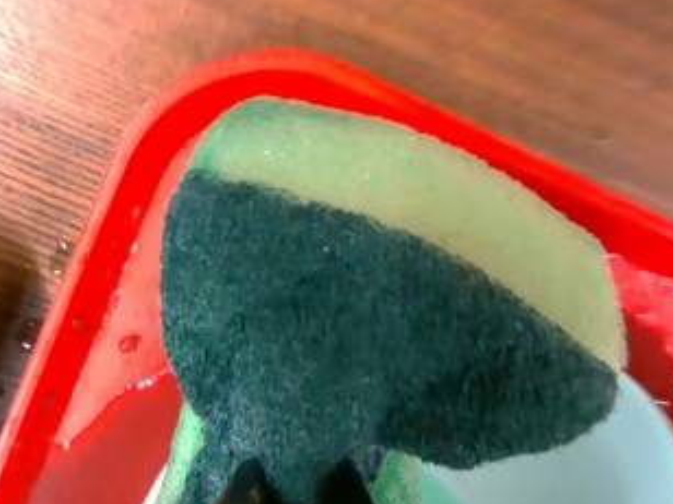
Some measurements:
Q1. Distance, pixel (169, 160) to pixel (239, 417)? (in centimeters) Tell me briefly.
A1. Around 12.3 centimetres.

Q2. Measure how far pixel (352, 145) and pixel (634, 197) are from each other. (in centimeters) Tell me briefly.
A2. About 16.4 centimetres apart.

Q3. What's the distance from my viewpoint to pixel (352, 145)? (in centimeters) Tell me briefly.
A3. Approximately 9.8 centimetres.

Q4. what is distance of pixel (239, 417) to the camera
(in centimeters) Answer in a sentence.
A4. The camera is 9.1 centimetres from pixel (239, 417).

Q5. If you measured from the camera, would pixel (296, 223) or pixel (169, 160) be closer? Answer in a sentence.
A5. The closer one is pixel (296, 223).

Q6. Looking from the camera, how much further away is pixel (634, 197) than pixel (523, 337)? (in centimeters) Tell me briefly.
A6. Looks like 13.4 centimetres.

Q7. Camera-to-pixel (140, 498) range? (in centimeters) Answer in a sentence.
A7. I'd estimate 21.7 centimetres.

